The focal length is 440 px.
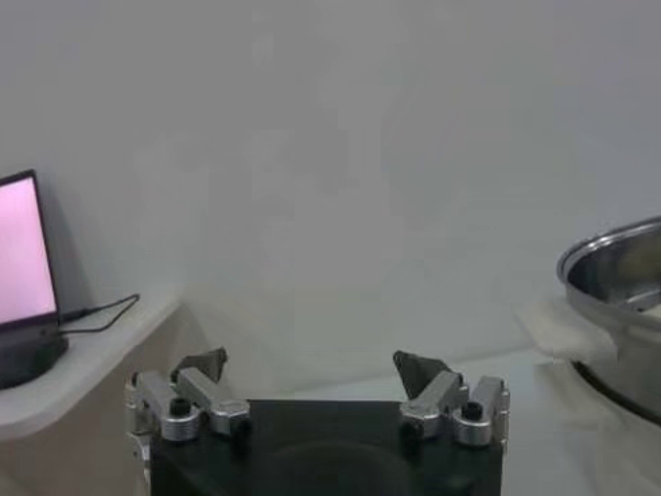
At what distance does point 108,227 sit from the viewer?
2.275ft

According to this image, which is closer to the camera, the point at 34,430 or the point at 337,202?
the point at 34,430

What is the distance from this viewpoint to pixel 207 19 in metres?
0.625

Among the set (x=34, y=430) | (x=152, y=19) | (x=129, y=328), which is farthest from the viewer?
(x=152, y=19)

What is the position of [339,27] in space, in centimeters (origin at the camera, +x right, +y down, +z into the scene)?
(1.2, -30.7, 61.9)

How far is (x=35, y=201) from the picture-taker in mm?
664

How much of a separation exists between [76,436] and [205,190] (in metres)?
0.513

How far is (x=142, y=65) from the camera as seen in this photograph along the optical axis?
0.642m

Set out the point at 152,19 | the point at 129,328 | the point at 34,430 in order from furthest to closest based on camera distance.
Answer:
1. the point at 152,19
2. the point at 129,328
3. the point at 34,430

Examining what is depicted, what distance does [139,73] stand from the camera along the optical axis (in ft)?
2.116

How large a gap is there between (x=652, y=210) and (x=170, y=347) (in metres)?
0.754

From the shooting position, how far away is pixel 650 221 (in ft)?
1.447

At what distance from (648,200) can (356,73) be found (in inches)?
17.47

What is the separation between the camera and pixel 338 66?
2.068 ft

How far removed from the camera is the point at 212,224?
68.3 centimetres

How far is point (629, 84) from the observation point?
24.36 inches

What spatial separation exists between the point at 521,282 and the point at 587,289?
0.856 ft

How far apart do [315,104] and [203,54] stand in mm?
180

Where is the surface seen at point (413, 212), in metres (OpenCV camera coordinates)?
(0.121, -0.052, 0.664)

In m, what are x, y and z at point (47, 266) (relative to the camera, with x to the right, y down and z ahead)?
(-0.444, 0.029, 0.660)

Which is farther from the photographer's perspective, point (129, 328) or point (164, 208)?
point (164, 208)

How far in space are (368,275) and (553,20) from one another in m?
0.424
